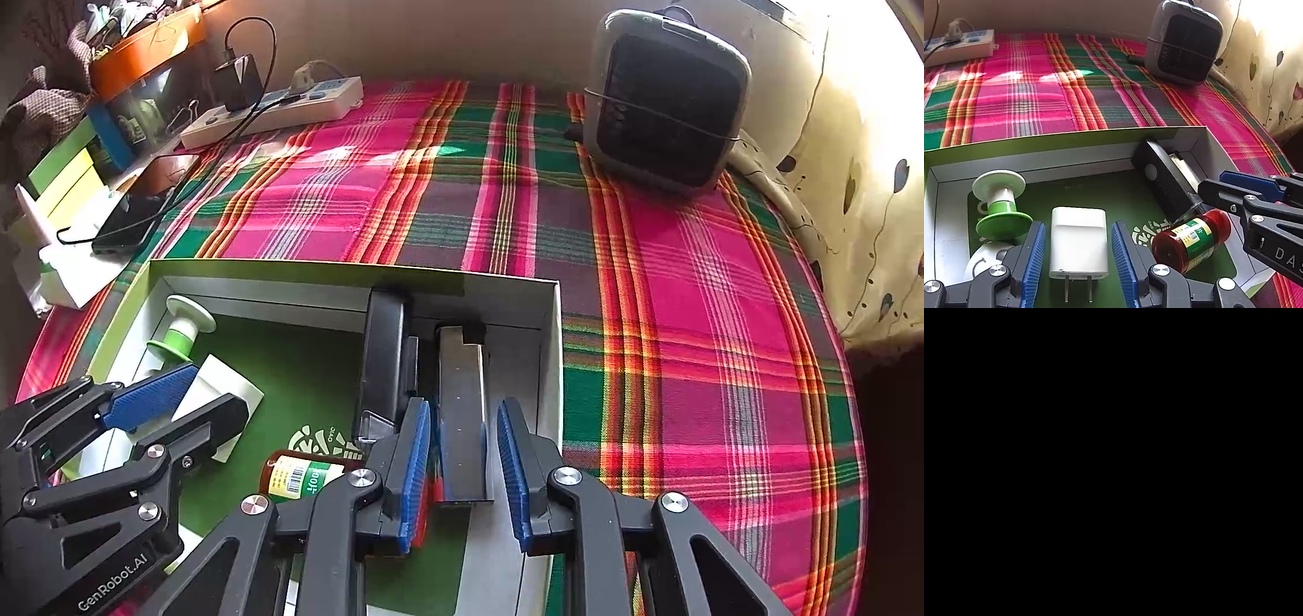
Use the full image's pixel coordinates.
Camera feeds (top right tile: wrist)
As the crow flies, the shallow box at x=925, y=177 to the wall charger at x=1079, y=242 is 10.8 cm.
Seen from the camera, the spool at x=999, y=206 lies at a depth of 10.8 cm.
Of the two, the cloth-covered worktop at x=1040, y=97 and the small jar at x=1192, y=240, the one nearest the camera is the small jar.
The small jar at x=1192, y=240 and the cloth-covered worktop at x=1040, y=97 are 19.7 cm apart.
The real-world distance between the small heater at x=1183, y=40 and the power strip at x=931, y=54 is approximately 37.1 cm.
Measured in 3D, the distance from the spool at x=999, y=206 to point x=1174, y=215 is 12.0 cm.
